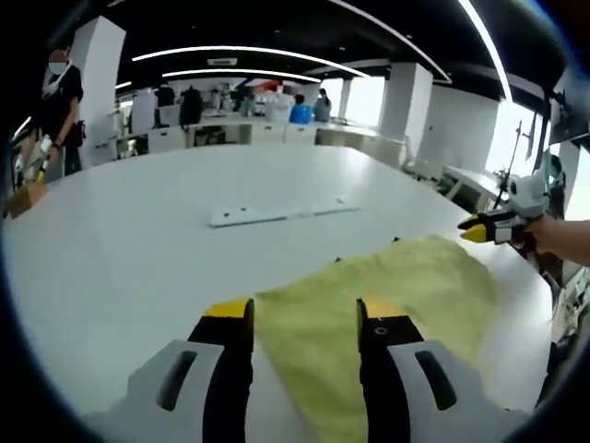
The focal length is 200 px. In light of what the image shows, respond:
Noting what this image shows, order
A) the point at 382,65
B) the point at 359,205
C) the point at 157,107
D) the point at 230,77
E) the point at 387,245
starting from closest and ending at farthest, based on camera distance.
the point at 387,245 < the point at 359,205 < the point at 157,107 < the point at 382,65 < the point at 230,77

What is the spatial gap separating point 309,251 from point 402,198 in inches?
13.67

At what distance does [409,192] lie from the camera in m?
0.532

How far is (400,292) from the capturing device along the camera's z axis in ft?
0.665

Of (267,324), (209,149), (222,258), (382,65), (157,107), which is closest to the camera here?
(267,324)

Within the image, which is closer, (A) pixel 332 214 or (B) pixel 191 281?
(B) pixel 191 281

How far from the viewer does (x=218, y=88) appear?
4.598 metres

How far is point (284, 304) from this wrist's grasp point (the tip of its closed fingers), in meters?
0.069

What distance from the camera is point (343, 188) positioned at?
471mm

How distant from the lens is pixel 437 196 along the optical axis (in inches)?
22.20

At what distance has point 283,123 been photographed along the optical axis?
205.9 centimetres

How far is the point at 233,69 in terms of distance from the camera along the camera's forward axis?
4183 mm

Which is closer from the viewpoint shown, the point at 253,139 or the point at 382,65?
the point at 253,139

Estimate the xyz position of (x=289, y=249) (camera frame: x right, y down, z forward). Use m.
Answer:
(-0.018, 0.041, 0.261)

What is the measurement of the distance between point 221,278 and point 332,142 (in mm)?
2965

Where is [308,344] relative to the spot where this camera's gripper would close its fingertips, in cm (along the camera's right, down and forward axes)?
(0.7, 5.8, 2.0)

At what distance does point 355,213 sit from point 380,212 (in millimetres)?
64

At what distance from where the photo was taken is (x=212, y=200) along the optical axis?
34.2cm

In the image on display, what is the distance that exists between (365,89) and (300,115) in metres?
3.683

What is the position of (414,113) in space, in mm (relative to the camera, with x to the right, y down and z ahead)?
(2256, -2137, 3101)

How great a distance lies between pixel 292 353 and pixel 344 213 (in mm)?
271

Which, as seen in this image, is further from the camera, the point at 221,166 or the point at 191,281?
the point at 221,166

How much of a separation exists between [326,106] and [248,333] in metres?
4.223

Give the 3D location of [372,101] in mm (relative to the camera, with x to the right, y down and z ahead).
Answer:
(1846, -3113, 4310)

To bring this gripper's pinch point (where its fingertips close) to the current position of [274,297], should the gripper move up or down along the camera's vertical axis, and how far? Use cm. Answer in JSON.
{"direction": "down", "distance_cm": 2.9}

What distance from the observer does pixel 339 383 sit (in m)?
0.111

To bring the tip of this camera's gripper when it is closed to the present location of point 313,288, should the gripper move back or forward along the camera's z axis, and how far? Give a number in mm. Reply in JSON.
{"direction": "forward", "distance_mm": 78}
